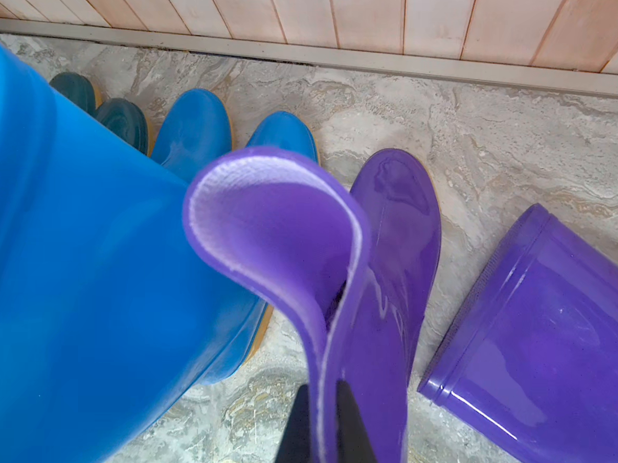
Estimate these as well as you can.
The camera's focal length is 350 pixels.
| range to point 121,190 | 14.5 cm. |
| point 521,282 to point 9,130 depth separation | 16.1 cm. |
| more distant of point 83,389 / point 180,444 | Point 180,444. |
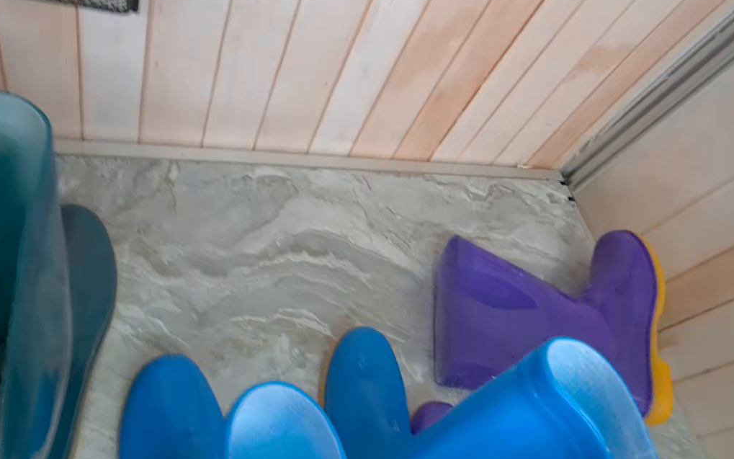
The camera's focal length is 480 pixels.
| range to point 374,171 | 66.5 cm. |
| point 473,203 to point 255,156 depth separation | 12.5 cm. |
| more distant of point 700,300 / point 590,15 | Point 700,300. |
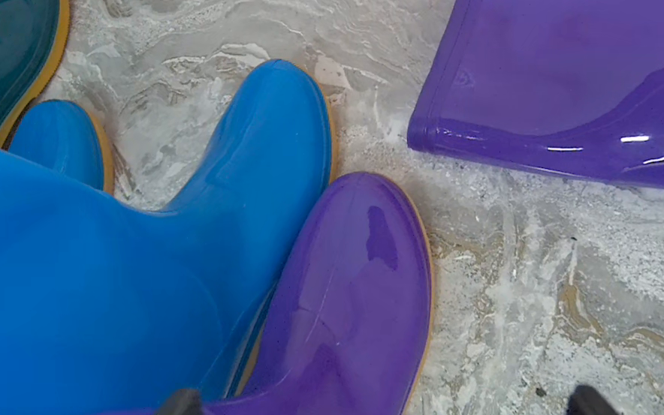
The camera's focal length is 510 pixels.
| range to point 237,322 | 30.3 cm. |
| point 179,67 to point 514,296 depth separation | 12.5 cm. |
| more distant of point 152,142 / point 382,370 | Point 152,142. |
